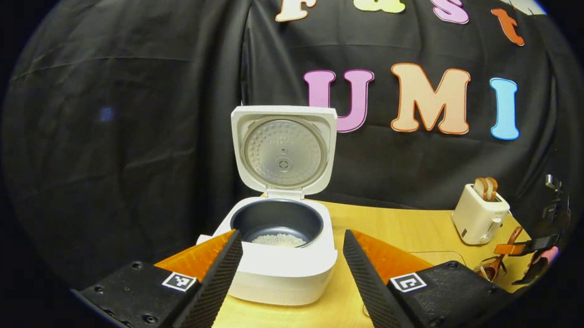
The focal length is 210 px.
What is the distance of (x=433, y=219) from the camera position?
1.890 feet

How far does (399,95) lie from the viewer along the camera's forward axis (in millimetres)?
625

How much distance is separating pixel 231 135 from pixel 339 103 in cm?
48.2

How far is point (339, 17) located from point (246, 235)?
0.942 meters

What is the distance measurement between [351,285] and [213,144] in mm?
732

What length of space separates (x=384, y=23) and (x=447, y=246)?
3.029 feet

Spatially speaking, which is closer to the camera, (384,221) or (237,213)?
(237,213)

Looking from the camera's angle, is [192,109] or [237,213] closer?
[237,213]

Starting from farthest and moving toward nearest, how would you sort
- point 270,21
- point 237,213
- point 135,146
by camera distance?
point 270,21 → point 135,146 → point 237,213

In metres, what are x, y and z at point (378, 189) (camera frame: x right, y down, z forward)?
(0.364, 0.128, 0.791)

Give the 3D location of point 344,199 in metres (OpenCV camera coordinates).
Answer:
(0.232, 0.183, 0.864)

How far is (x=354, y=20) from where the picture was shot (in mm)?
580

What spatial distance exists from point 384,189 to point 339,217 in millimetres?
271

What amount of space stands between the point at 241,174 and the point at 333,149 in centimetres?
23.1

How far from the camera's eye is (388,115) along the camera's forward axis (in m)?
0.674

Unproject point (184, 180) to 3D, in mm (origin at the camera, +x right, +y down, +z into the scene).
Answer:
(-388, 73, 653)

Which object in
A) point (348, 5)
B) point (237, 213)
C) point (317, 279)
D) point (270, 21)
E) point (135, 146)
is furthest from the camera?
point (270, 21)

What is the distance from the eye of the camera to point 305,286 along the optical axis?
9.39 inches

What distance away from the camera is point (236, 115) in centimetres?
39.9

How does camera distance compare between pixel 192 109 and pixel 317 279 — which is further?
pixel 192 109

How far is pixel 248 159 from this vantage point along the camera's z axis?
1.525 feet

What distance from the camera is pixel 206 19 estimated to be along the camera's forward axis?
0.546 m

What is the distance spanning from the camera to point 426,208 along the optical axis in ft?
2.367
